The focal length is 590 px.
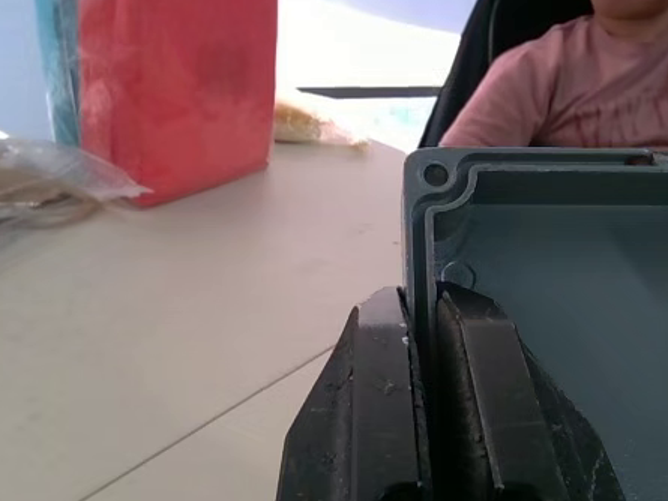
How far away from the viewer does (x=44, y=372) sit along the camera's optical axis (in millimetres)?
313

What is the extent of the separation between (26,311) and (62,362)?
58 mm

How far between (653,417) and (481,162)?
0.169ft

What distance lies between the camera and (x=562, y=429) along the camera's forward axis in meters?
0.06

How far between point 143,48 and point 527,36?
0.70 meters

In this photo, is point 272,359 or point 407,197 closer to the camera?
point 407,197

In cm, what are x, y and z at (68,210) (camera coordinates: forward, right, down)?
(46.9, -20.6, -3.1)

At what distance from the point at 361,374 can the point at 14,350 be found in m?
0.32

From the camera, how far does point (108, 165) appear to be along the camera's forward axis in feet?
1.60

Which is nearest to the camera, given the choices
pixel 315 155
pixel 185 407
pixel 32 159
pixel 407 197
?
pixel 407 197

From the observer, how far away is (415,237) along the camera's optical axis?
0.09 metres

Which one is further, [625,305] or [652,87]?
[652,87]

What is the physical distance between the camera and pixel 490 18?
95.3 cm

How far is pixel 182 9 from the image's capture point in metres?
0.47

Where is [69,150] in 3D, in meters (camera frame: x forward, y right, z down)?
(0.515, -0.225, -0.085)

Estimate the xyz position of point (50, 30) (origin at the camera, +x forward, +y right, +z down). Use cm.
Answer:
(47.8, -22.5, -17.4)

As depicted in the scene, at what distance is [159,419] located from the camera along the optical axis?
29.1cm

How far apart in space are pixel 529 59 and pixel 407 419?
0.93 meters

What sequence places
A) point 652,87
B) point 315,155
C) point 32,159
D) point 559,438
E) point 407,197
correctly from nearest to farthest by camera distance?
point 559,438 → point 407,197 → point 32,159 → point 315,155 → point 652,87

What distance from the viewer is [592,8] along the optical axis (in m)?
0.92

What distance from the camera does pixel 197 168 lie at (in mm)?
531

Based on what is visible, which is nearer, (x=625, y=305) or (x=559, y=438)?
(x=559, y=438)
